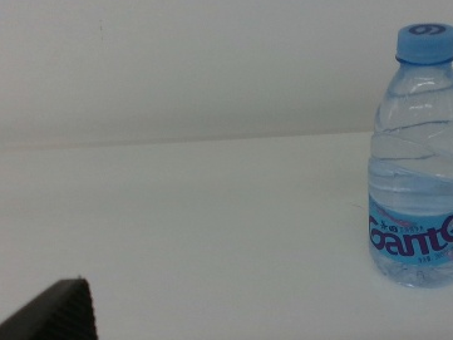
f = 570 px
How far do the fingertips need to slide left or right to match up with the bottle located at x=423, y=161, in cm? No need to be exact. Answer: It comes to 9 centimeters right.
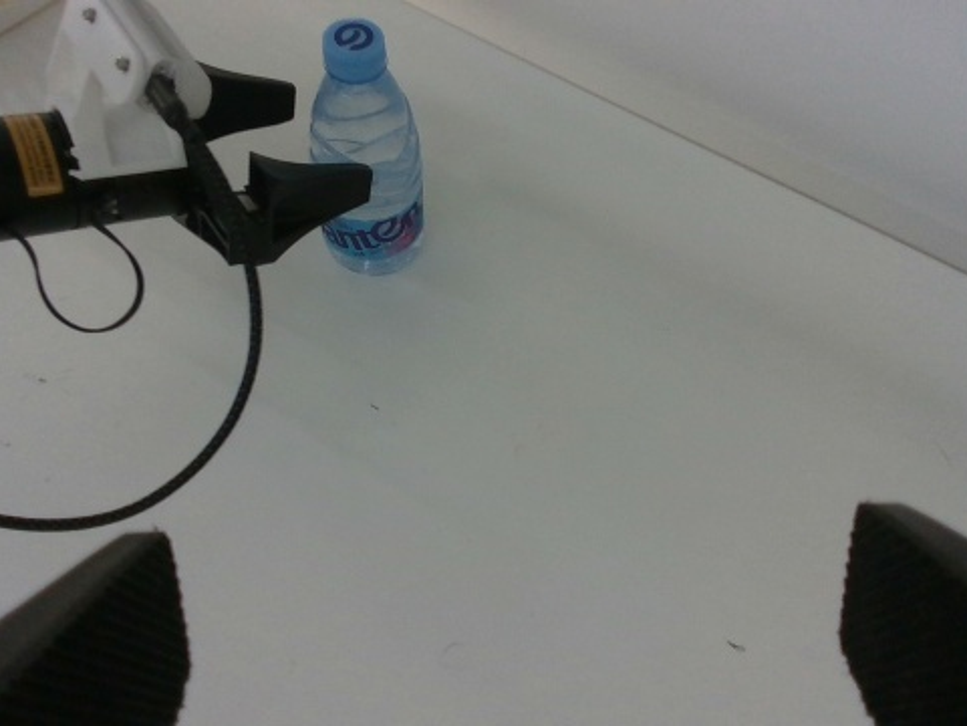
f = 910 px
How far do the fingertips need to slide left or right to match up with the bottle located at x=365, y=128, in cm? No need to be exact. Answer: It comes to 7 centimeters left.
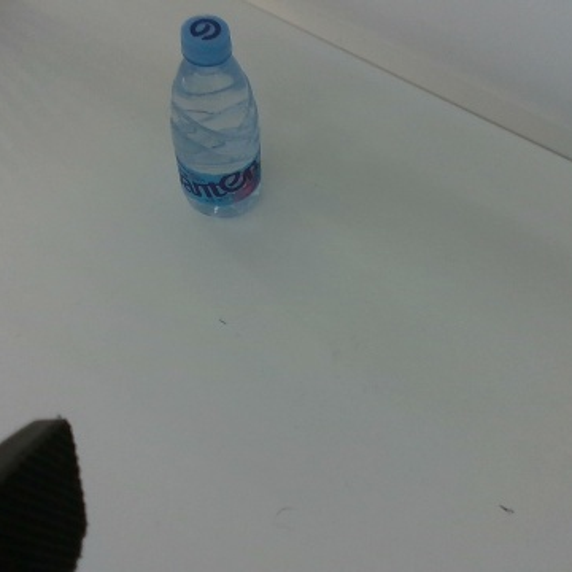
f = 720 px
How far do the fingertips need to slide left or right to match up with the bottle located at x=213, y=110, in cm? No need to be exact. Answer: It comes to 8 centimeters left.
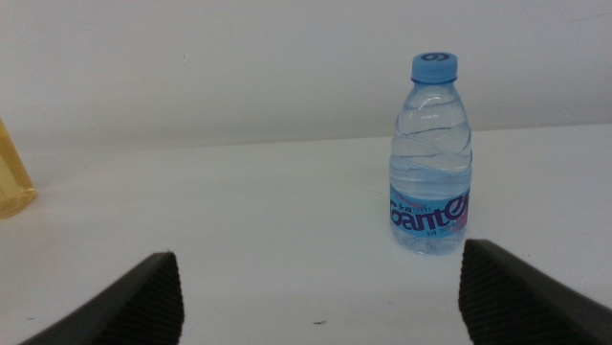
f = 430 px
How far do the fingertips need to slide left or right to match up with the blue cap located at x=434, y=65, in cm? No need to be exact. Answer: It comes to 8 centimeters right.
